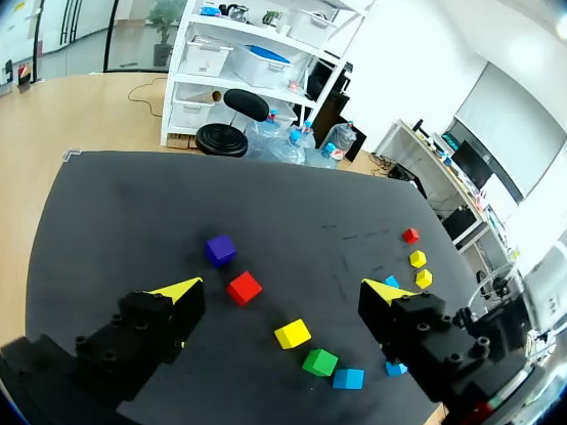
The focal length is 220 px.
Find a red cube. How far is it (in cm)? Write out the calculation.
Location: (245, 288)
Edges: (235, 278), (252, 298)
Span in pixels = √((252 − 235)² + (298 − 278)²) = 26 px
Real span ≈ 3.2 cm
Distance = focal length × real span / span in pixels = 220 × 3.2 / 26 = 27.1 cm
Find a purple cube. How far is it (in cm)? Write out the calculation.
Location: (220, 249)
Edges: (214, 237), (226, 262)
Span in pixels = √((226 − 214)² + (262 − 237)²) = 28 px
Real span ≈ 3.7 cm
Distance = focal length × real span / span in pixels = 220 × 3.7 / 28 = 29.1 cm
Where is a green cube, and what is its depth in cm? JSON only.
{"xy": [319, 363], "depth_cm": 21.1}
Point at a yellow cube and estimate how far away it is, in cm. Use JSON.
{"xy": [293, 334], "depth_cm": 22.8}
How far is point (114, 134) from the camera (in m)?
1.272
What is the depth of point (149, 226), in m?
0.271
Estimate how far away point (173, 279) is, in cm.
24.1
